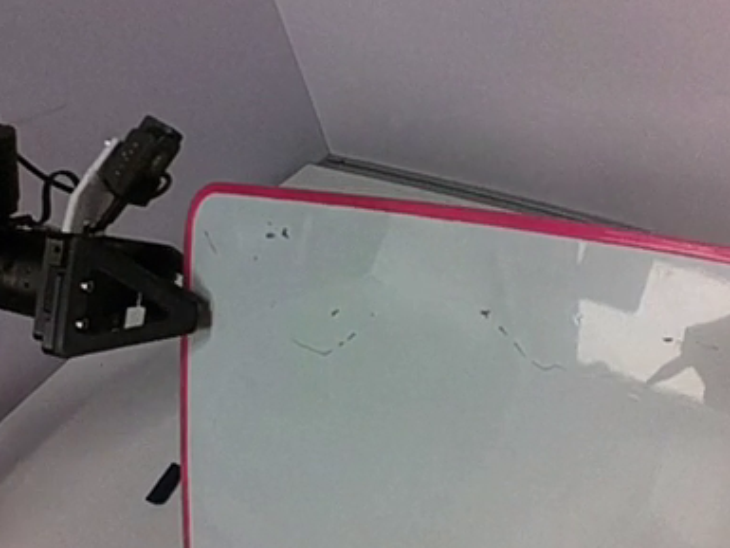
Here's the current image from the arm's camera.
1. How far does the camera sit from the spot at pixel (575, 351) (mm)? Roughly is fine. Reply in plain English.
That's 230 mm.
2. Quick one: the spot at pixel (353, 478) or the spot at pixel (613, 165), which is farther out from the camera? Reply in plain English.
The more distant is the spot at pixel (613, 165).
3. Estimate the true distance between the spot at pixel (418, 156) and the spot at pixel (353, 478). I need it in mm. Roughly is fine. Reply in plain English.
Close to 609 mm.
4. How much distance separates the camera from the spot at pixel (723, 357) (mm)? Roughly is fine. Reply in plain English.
Approximately 199 mm.
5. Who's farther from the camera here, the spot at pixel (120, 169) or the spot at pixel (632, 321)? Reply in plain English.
The spot at pixel (120, 169) is deeper.
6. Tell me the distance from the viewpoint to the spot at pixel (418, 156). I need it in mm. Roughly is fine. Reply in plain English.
844 mm from the camera.
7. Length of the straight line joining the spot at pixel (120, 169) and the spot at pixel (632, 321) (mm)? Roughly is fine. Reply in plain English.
Roughly 301 mm.
